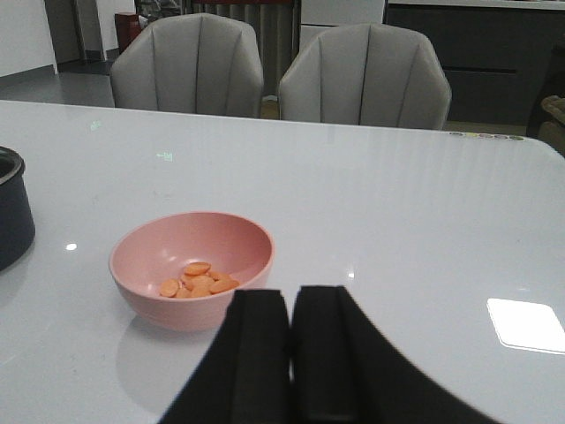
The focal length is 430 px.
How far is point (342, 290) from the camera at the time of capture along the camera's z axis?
11.0 centimetres

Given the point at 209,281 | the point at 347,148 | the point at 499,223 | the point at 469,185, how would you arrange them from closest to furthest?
the point at 209,281
the point at 499,223
the point at 469,185
the point at 347,148

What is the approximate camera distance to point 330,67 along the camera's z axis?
122.0cm

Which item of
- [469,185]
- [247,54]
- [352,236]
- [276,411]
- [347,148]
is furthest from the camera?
[247,54]

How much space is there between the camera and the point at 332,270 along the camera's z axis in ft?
1.428

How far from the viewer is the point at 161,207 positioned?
1.806 ft

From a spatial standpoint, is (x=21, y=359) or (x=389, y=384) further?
(x=21, y=359)

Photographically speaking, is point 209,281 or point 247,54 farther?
point 247,54

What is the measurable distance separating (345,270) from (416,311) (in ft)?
0.264

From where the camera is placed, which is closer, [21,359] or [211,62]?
[21,359]

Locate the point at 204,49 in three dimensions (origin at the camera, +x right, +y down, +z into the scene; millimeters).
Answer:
(-244, -459, 1304)

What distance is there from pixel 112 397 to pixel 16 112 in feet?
2.655

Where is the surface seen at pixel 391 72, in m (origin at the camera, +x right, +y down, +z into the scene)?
(0.291, -0.358, 1.197)

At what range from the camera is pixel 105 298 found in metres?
0.392

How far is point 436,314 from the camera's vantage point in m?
0.383

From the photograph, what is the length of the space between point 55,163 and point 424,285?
0.567 metres

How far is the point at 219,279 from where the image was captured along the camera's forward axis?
39.8 cm

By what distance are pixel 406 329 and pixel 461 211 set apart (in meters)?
0.246

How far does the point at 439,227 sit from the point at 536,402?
9.47 inches

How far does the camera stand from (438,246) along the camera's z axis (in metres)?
0.481

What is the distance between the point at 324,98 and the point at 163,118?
51.6cm

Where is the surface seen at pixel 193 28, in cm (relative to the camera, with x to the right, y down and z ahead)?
(-27.5, -52.0, 129.9)

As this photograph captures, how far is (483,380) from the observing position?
32.2 centimetres
